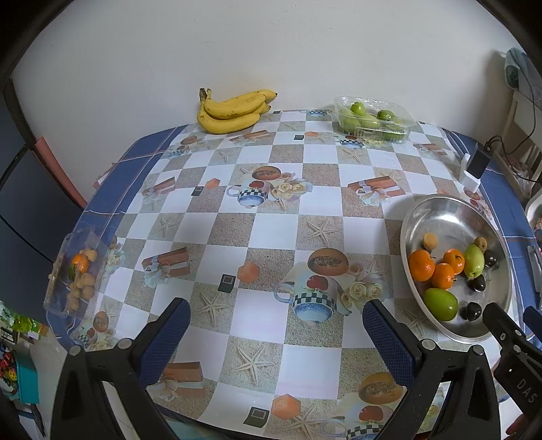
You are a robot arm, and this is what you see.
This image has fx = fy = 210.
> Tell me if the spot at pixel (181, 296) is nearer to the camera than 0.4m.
Yes.
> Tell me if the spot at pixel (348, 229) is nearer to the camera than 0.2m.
No.
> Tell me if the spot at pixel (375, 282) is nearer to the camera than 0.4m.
Yes.
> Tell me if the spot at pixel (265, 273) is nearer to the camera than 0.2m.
No.
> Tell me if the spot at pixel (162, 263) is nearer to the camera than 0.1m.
No.
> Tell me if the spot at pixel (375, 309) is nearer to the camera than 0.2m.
Yes.
